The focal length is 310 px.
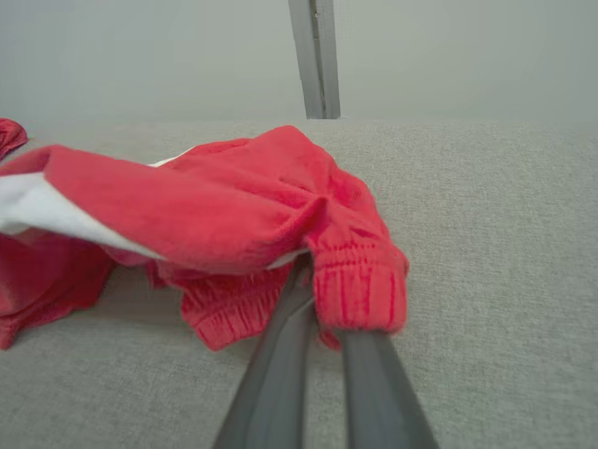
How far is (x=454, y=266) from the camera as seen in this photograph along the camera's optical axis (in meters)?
0.17

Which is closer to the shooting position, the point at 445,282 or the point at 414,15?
the point at 445,282

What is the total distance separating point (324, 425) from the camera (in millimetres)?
132

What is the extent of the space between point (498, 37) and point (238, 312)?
2.016 ft

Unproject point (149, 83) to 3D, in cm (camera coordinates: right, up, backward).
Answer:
(-34.7, 32.9, -72.2)

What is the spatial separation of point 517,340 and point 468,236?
2.70 inches

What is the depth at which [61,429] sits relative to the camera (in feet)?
0.50

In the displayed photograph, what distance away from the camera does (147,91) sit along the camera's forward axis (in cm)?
73.7

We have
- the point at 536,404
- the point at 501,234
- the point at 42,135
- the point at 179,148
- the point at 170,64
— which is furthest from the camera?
the point at 170,64

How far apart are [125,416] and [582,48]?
2.416ft

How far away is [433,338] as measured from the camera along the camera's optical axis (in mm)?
148

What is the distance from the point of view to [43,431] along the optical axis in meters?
0.15

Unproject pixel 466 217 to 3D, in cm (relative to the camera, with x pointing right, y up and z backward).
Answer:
(11.3, 0.4, -20.0)

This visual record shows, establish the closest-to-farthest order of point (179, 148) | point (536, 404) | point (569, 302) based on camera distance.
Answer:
1. point (536, 404)
2. point (569, 302)
3. point (179, 148)

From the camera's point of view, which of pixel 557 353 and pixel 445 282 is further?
pixel 445 282

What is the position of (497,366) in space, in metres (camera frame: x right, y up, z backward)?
(0.091, -0.065, -0.134)

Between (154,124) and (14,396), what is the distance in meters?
0.35

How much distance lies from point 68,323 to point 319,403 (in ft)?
0.54

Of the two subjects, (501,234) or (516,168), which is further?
(516,168)

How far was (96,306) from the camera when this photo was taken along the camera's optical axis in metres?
0.20

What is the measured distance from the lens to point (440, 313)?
0.16 meters

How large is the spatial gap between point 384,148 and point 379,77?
37.5 cm

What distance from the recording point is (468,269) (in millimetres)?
172
